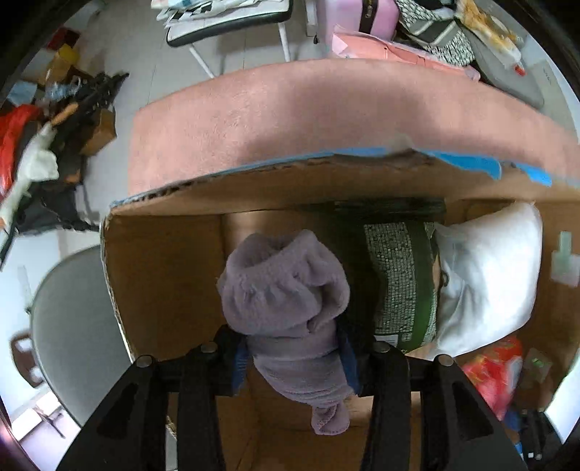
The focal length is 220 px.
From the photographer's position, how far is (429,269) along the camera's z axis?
10.8 centimetres

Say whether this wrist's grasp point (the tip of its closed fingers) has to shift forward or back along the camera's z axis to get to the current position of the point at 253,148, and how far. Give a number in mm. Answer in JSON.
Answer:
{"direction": "forward", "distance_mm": 25}

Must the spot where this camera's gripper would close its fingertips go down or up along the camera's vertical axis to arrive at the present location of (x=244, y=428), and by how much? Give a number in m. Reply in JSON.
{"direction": "down", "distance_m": 0.138}

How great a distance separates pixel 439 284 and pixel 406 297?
50 mm

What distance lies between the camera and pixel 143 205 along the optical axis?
0.064m

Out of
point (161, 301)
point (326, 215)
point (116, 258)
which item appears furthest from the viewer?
point (326, 215)

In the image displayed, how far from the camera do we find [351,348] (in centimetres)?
7.7

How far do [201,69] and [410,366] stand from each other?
1.292m

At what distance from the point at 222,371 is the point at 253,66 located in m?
1.131

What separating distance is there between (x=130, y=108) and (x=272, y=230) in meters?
1.426

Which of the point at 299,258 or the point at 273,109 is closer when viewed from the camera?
the point at 299,258

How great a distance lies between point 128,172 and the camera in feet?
0.558

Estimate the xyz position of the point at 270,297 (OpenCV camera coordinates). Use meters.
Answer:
(-0.008, 0.019, 0.082)

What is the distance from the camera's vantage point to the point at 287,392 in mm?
93

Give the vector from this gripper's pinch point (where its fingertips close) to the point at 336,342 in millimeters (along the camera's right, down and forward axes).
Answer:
(21, 9, -36)

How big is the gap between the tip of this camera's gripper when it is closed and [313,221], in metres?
0.057

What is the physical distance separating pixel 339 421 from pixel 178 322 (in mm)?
103

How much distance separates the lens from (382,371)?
0.202ft

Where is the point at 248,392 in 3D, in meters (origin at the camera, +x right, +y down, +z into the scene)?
(-0.041, 0.140, 0.178)

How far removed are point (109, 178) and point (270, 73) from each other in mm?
1353

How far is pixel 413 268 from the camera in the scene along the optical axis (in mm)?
109

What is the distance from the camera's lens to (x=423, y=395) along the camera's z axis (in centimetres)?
5.9

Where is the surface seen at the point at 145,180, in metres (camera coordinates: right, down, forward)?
(-0.137, -0.062, 0.169)

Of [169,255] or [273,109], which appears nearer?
[169,255]

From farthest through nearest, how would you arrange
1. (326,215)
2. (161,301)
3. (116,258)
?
1. (326,215)
2. (161,301)
3. (116,258)

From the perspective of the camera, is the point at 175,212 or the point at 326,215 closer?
the point at 175,212

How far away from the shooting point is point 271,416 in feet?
0.601
